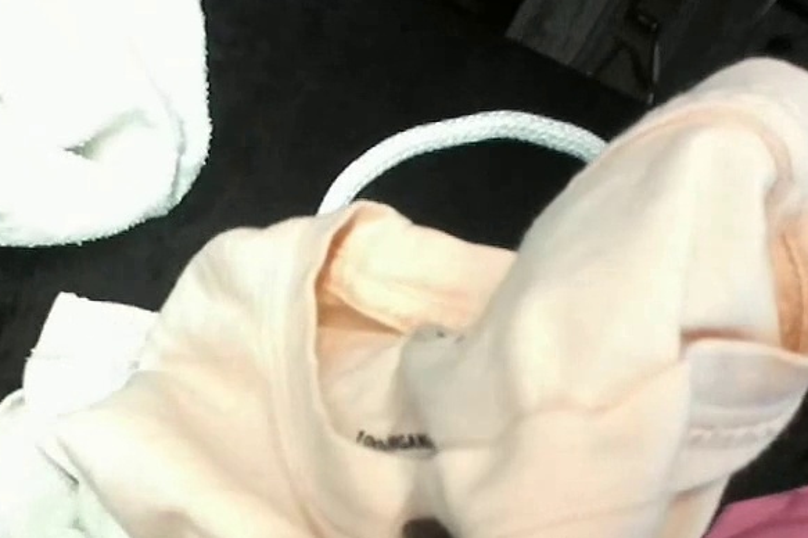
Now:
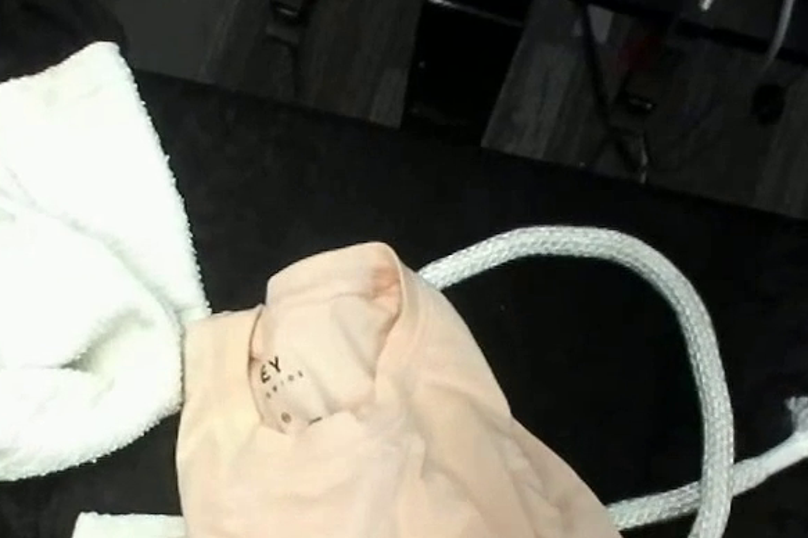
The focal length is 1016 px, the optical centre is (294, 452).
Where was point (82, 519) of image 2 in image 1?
[61, 297]
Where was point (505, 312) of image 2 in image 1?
[474, 186]
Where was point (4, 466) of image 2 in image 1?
out of view
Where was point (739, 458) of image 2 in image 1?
hidden
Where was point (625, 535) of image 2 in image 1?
hidden
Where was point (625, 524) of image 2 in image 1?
hidden
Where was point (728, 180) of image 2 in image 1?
hidden
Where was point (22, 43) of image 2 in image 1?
out of view
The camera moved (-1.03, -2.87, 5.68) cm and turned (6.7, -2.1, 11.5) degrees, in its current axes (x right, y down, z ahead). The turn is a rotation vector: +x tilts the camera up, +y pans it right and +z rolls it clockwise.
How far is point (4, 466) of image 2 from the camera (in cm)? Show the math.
In image 1: out of view, so can't triangulate
Depth: about 48.5 cm
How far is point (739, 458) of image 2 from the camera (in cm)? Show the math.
In image 1: hidden, so can't triangulate
Depth: about 49.4 cm
